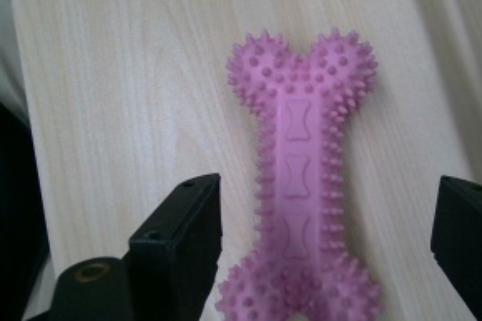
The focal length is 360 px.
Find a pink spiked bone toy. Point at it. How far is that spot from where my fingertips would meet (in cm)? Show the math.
Where the fingertips would meet: at (320, 192), depth: about 11.2 cm
Pink spiked bone toy: at (298, 275), depth: about 12.2 cm
Forward = object depth - fingertip depth = 12.2 - 11.2 = 1.0 cm
Right of the fingertips: about -0.7 cm
Down from the fingertips: about 2.9 cm
Straight-line distance = sqrt(forward^2 + right^2 + down^2) = sqrt(1.0^2 + (-0.7)^2 + 2.9^2) = 3.1 cm
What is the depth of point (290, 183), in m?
0.128
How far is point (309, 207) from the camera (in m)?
0.127
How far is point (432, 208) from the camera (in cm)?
15.0
